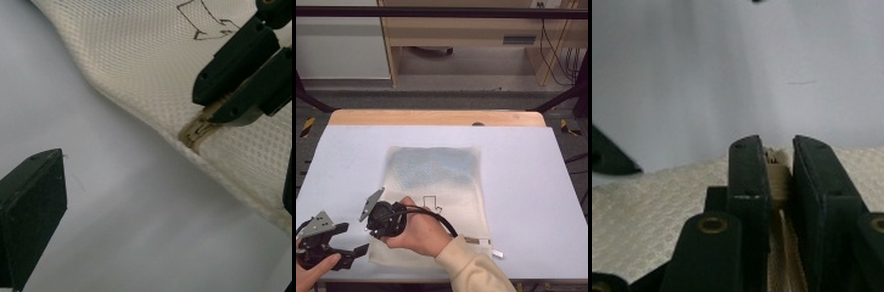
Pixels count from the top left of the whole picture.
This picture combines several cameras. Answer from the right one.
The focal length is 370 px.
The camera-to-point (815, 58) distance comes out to 18cm.
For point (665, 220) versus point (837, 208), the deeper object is point (665, 220).
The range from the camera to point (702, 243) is 6cm.
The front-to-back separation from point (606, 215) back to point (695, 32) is 3cm.
